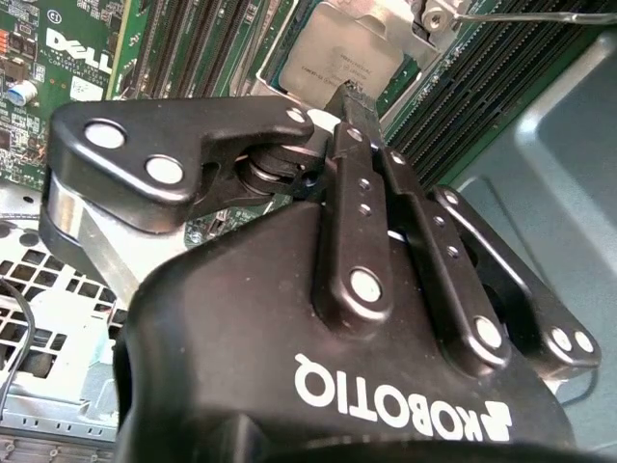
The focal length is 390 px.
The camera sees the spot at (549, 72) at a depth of 172 millimeters.
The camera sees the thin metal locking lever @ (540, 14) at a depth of 119 millimeters.
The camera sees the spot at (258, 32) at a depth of 156 millimeters.
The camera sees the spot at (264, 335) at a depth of 55 millimeters.
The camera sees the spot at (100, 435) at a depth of 254 millimeters.
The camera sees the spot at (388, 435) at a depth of 52 millimeters.
